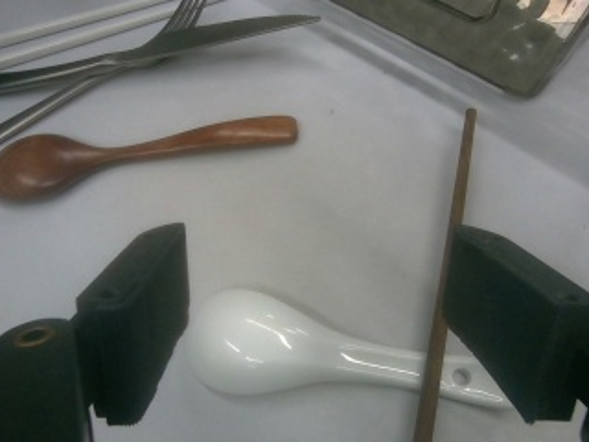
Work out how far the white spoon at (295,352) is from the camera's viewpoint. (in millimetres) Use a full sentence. Along the camera's viewing axis, the white spoon at (295,352) is 163 millimetres out.
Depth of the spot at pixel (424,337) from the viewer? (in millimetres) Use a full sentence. The camera sees the spot at pixel (424,337) at a depth of 168 millimetres.
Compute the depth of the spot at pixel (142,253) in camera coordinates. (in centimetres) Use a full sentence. Relative to the camera, the spot at pixel (142,253) sits at a depth of 8.3 centimetres.
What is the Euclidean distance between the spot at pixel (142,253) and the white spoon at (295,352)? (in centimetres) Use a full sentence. Measured point to point, the spot at pixel (142,253) and the white spoon at (295,352) are 9.8 centimetres apart.
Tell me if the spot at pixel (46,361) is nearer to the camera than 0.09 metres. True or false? true
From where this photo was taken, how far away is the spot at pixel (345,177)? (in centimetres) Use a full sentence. From where the picture was taken, the spot at pixel (345,177) is about 19.9 centimetres away.
